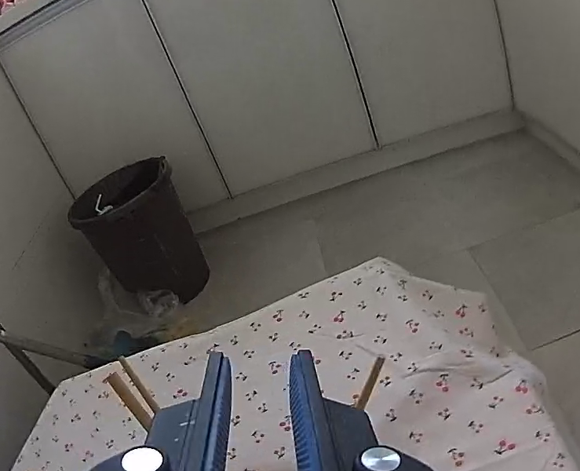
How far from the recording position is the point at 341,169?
1259mm

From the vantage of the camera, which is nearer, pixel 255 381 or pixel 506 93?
pixel 255 381

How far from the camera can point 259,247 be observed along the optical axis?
1.203m

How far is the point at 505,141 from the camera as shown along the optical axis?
1.219 meters

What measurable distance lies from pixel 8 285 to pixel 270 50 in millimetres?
768

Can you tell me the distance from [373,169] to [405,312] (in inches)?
32.17

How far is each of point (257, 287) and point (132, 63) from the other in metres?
0.600

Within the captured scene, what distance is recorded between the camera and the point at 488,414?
14.81 inches

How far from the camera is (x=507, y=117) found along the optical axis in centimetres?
120.5

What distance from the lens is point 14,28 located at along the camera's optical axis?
0.954m

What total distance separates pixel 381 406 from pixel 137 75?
3.116ft

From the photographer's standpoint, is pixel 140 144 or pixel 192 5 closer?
pixel 192 5

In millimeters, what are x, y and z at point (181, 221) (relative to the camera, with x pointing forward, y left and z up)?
(1063, 241, 31)

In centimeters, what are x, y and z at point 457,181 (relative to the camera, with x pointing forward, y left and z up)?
(115.1, -41.9, 13.5)

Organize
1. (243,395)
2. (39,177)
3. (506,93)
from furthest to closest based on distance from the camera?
(506,93)
(39,177)
(243,395)

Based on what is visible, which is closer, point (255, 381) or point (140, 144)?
point (255, 381)

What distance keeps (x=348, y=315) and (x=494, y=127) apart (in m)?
0.939

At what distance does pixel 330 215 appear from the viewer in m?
1.219

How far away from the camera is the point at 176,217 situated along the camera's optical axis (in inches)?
40.85

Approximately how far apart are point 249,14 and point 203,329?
0.709m

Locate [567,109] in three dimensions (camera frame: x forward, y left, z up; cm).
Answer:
(91.1, -61.2, 27.8)

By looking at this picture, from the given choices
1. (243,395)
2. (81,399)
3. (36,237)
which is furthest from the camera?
(36,237)

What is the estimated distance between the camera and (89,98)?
1076 mm
